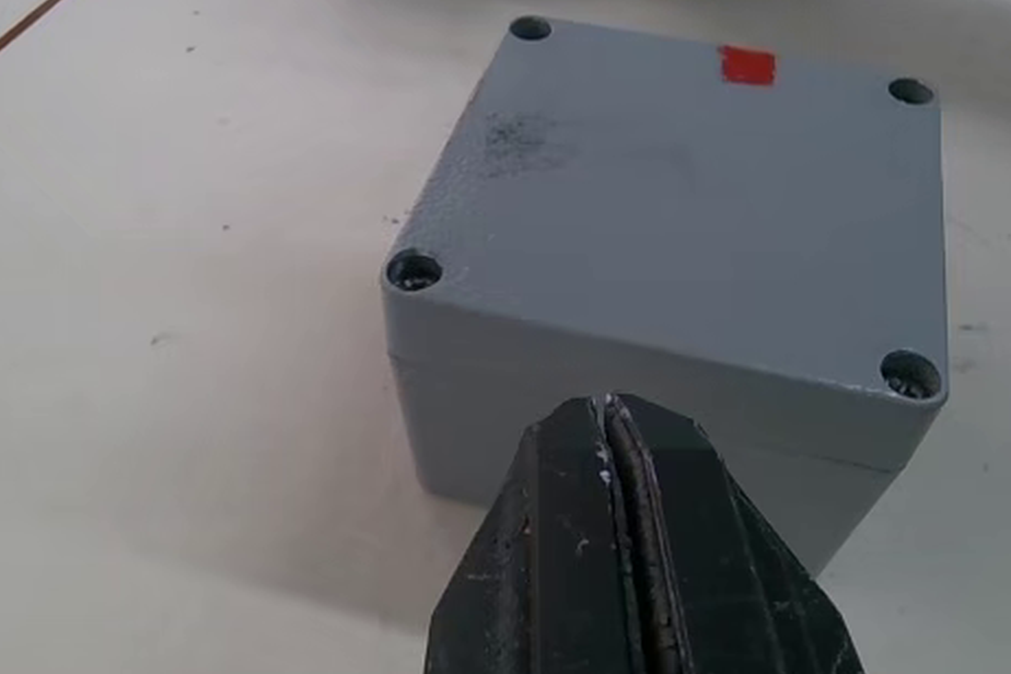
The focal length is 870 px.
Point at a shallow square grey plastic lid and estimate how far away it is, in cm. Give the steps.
Location: (633, 198)
Endpoints: (448, 150), (942, 246)
Span in pixels = sqrt((942 - 448)^2 + (246 - 150)^2) = 503 px
True span ≈ 7.4 cm
Depth = focal length * true span / span in pixels = 870 * 7.4 / 503 = 12.8 cm
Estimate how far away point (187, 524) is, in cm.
15.5
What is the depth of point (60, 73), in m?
0.238
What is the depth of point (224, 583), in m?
0.149
